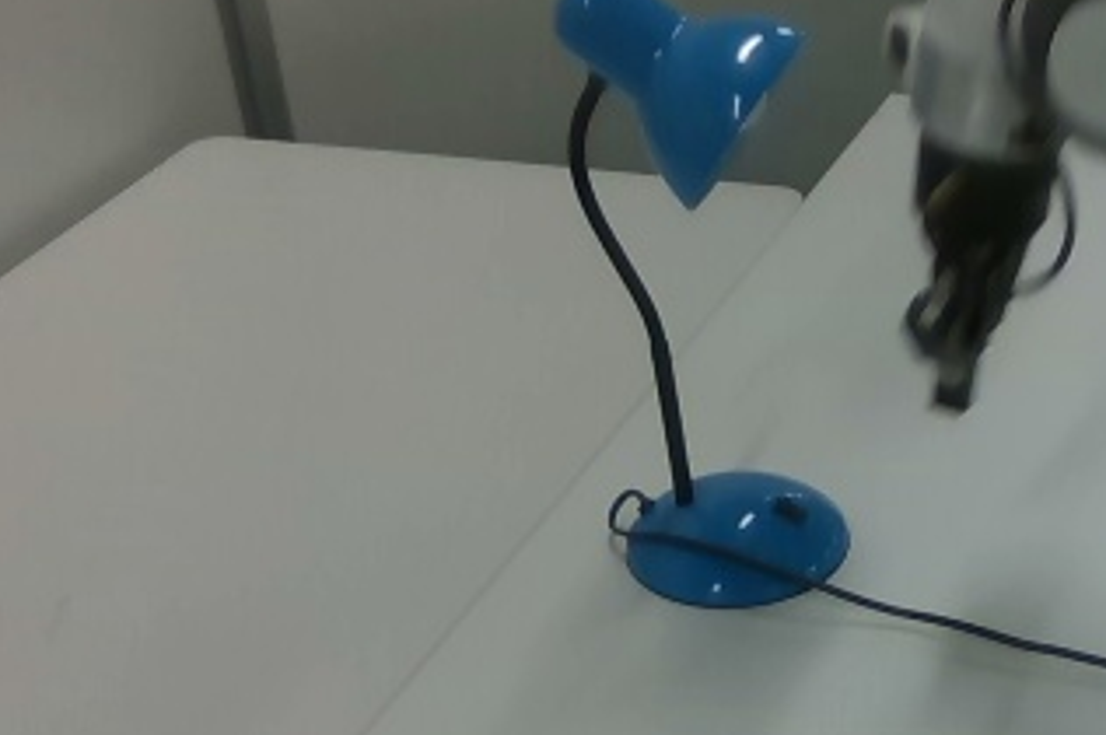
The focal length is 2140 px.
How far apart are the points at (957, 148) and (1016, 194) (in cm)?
3.9
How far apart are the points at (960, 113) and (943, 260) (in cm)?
8.9
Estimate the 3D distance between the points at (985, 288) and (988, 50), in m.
0.147
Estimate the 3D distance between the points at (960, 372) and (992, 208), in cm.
12.0
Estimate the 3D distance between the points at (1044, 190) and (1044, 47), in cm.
17.5
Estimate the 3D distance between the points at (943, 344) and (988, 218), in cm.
7.4
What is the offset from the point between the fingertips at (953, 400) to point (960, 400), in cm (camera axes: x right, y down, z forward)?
0.3, 0.1, -1.1
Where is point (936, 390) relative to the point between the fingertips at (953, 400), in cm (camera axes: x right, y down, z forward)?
-1.1, -0.4, -1.7
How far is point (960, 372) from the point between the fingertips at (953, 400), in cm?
3.4
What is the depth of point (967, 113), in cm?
106.8
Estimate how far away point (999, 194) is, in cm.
110.0
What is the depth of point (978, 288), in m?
1.157
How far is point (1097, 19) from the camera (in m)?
0.920
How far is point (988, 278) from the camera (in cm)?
114.9
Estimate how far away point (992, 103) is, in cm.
106.0
